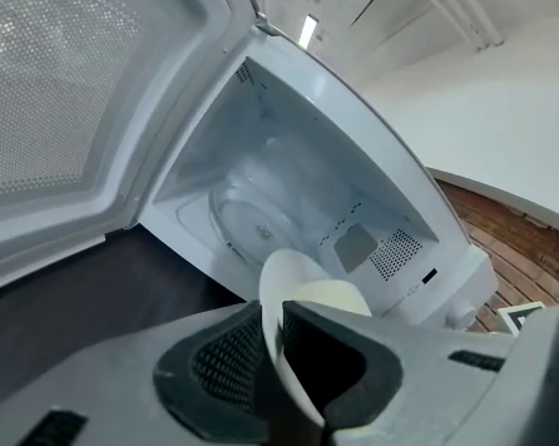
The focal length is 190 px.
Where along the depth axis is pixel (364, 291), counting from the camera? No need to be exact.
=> 25 cm.
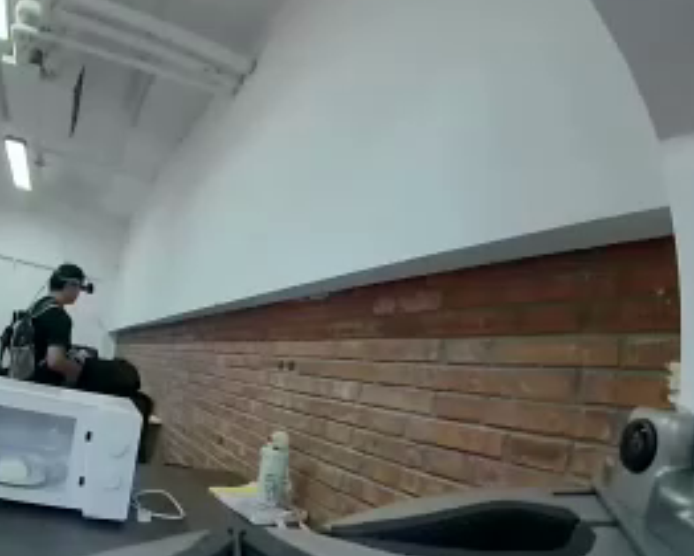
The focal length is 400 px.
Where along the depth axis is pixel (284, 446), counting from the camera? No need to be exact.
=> 108 cm.
